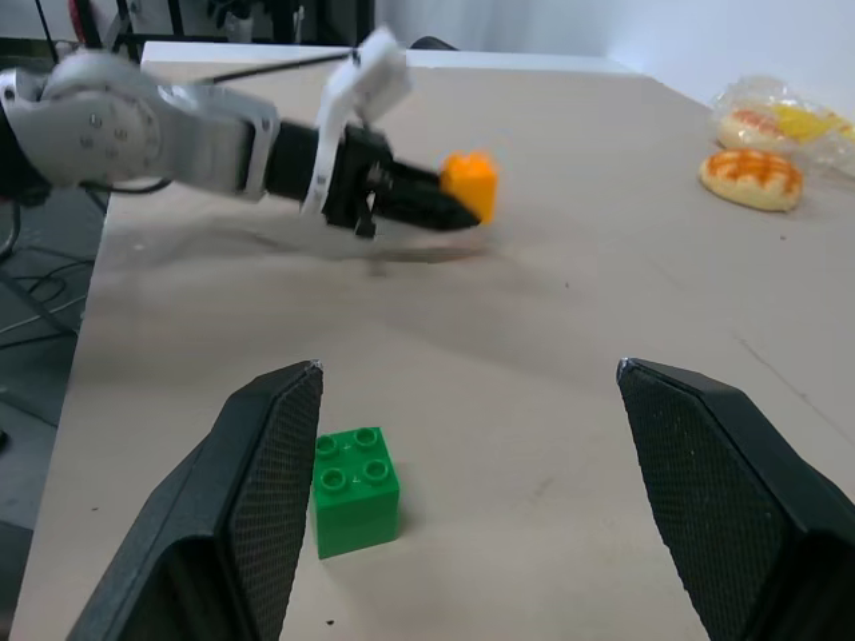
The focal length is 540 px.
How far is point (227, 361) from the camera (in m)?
0.28
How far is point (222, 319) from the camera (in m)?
0.30
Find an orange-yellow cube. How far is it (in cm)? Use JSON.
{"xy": [470, 176], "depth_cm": 37.5}
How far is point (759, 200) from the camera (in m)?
0.51
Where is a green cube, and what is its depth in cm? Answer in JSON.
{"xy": [354, 484], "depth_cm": 19.4}
